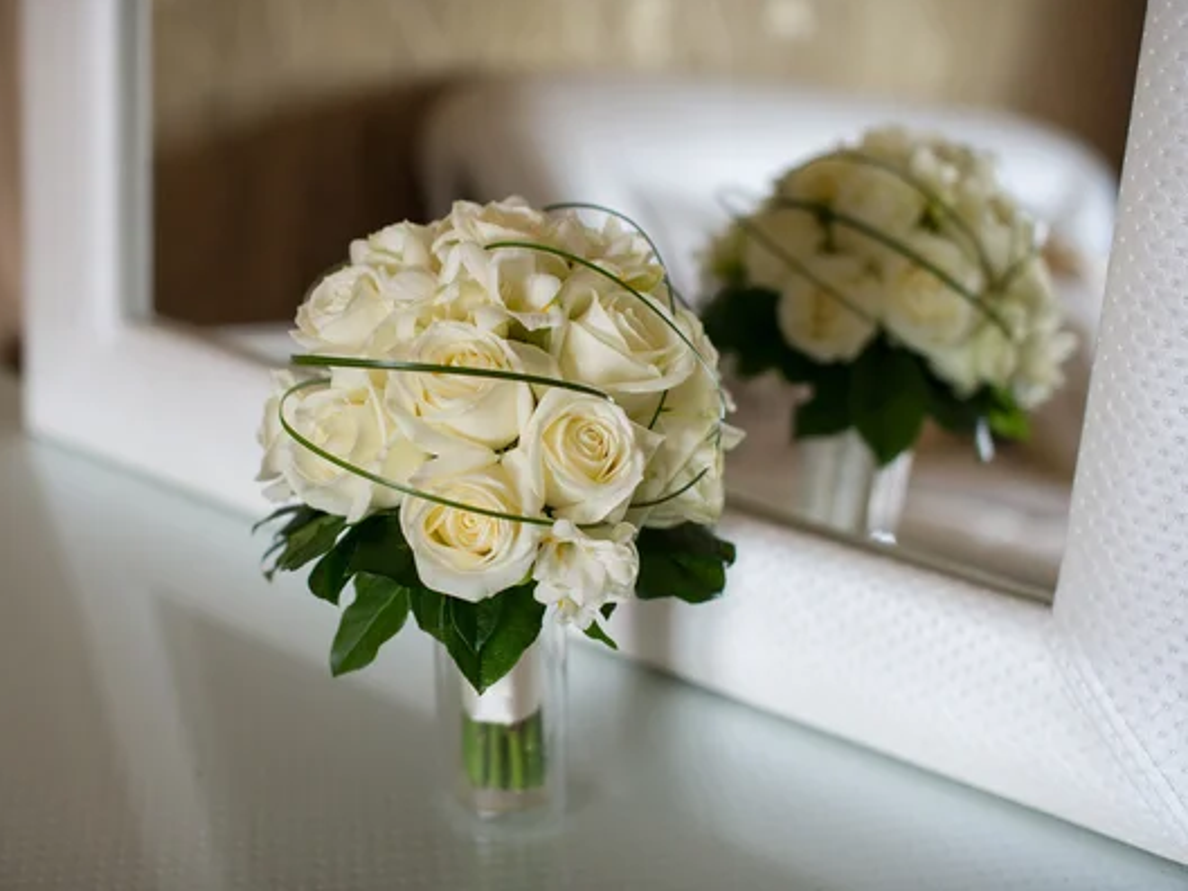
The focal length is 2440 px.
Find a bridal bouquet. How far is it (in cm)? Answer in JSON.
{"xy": [496, 442], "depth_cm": 108.6}
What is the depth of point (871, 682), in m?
1.30
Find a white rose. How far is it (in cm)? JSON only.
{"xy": [464, 394], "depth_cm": 107.6}
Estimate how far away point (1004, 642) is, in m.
1.25
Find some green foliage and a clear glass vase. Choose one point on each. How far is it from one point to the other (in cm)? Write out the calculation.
Green foliage: at (446, 615), depth: about 112.3 cm
Clear glass vase: at (507, 734), depth: about 123.3 cm
Offset in the image plane: about 7.4 cm
Depth offset = 123.3 - 112.3 = 11.0 cm
Straight-line distance = sqrt(offset in the image plane^2 + depth offset^2) = sqrt(7.4^2 + 11.0^2) = 13.3 cm
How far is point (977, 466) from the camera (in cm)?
141.6
